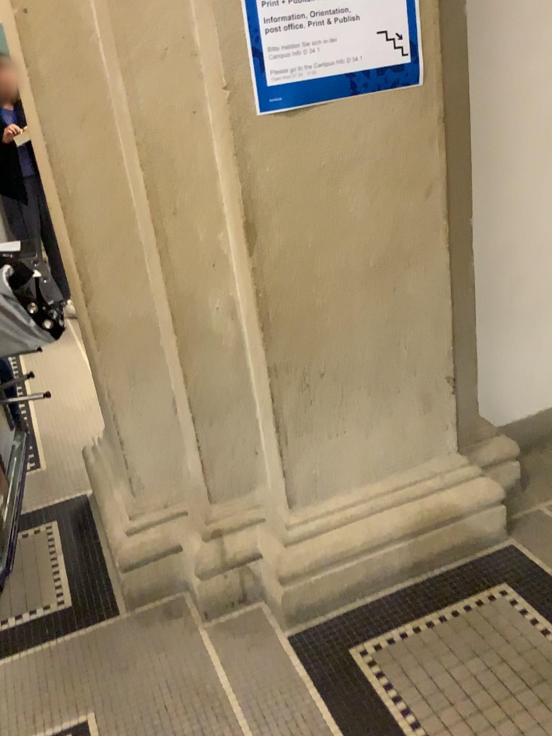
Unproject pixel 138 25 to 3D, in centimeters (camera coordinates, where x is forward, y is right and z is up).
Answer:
(154, -30, 74)

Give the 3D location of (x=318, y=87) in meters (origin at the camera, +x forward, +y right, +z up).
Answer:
(1.59, 0.10, 0.62)

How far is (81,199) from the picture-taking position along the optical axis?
177 cm

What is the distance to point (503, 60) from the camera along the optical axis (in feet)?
6.80

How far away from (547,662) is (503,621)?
6.2 inches

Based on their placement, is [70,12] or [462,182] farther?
[462,182]

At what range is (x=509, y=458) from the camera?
234cm

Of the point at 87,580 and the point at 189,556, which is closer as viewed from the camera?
the point at 189,556

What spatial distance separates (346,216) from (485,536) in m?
1.05

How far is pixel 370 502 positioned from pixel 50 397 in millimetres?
1648

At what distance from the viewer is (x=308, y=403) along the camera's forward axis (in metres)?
1.87

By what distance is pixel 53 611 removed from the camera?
2.16 meters

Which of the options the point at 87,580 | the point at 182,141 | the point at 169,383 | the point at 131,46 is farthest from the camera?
the point at 87,580

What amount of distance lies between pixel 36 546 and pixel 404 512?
1.25 m

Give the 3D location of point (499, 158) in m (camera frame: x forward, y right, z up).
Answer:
(2.18, 0.68, 0.64)

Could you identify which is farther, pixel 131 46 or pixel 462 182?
pixel 462 182

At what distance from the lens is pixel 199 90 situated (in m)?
1.62

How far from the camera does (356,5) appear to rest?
5.11ft

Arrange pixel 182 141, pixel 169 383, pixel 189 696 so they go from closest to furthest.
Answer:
pixel 182 141 < pixel 189 696 < pixel 169 383

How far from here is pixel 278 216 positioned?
1.67 meters

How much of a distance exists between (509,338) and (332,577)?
102 centimetres

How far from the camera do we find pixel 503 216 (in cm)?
226

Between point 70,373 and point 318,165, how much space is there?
1696mm
